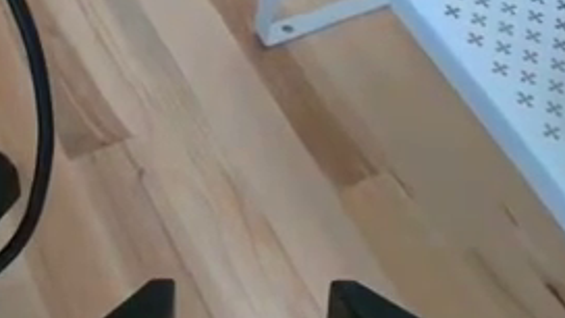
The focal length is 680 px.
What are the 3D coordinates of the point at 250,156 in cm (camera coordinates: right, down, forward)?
(-2.0, -0.1, 40.2)

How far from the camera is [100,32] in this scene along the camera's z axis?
431mm

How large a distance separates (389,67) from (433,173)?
7.9 cm

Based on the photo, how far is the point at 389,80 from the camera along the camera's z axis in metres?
0.447

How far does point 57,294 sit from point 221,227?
0.317 feet

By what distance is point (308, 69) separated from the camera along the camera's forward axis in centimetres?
44.2

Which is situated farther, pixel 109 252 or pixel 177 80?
pixel 177 80

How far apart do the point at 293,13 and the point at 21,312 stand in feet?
0.854

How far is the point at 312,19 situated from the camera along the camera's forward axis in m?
0.460

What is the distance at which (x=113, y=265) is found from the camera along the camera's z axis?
13.93 inches

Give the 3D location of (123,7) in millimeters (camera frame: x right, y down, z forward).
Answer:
(-107, -101, 444)

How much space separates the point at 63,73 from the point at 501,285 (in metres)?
0.285

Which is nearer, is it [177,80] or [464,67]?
[464,67]

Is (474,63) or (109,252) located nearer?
(474,63)

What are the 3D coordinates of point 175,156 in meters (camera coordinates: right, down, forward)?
(-0.064, -0.001, 0.393)

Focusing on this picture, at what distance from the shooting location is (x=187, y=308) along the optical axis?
0.349 m

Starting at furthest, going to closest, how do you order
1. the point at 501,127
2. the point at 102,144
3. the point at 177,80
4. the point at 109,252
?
the point at 177,80
the point at 102,144
the point at 109,252
the point at 501,127

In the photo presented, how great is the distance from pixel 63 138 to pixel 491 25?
0.238m

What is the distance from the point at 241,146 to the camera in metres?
0.405

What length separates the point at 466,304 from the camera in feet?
1.240

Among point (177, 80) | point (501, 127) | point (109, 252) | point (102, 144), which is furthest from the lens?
point (177, 80)

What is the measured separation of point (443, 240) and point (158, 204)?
162 millimetres

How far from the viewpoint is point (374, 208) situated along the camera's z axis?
15.68 inches
